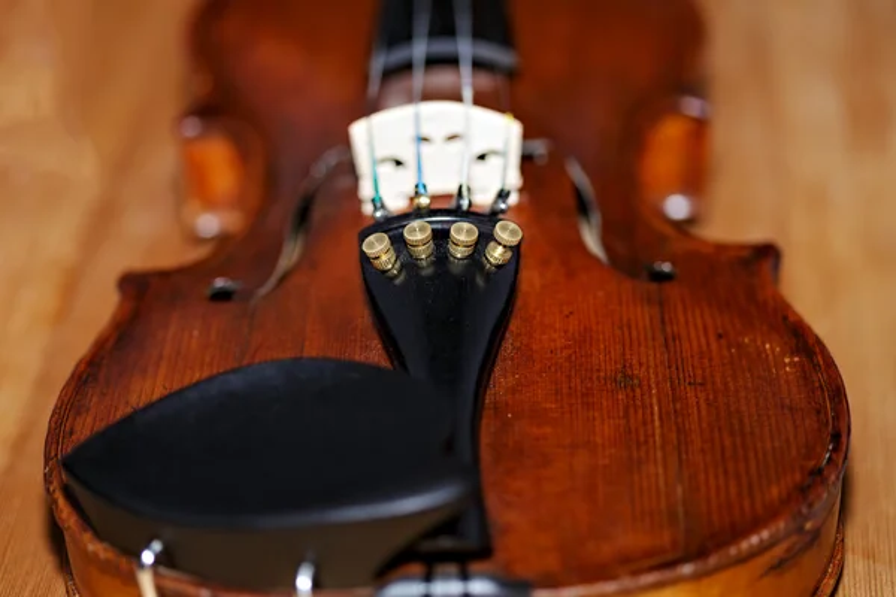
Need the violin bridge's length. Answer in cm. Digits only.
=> 4.5
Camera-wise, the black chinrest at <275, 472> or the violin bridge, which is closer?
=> black chinrest
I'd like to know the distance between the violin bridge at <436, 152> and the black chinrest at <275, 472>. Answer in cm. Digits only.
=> 13.4
